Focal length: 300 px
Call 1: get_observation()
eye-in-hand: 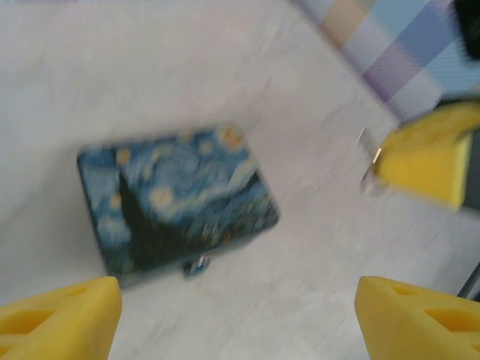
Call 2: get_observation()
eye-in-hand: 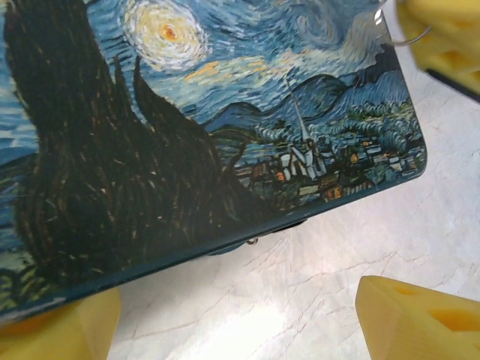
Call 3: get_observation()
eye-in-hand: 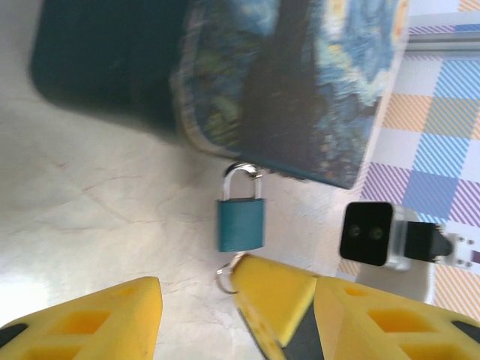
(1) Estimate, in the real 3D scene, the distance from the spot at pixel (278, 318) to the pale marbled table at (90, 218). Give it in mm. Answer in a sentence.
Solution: In the real scene, the spot at pixel (278, 318) and the pale marbled table at (90, 218) are separated by 93 mm, point to point.
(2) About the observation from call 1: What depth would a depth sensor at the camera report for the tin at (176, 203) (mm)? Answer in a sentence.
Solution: The distance between the lens and the tin at (176, 203) is 277 mm.
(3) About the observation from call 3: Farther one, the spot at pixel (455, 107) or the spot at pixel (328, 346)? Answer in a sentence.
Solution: Of the spot at pixel (455, 107) and the spot at pixel (328, 346), the more remote from the camera is the spot at pixel (455, 107).
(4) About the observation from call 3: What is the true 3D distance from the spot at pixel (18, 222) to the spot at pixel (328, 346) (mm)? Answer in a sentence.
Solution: The spot at pixel (18, 222) and the spot at pixel (328, 346) sit about 111 mm from each other.
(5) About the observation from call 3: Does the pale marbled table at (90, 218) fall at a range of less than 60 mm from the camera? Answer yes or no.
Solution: No
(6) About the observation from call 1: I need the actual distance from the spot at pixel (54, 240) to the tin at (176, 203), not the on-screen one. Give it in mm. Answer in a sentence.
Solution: Taking depth into account, the spot at pixel (54, 240) and the tin at (176, 203) are 134 mm apart.
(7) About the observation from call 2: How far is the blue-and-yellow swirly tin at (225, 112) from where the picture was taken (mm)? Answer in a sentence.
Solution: The camera sees the blue-and-yellow swirly tin at (225, 112) at a depth of 84 mm.
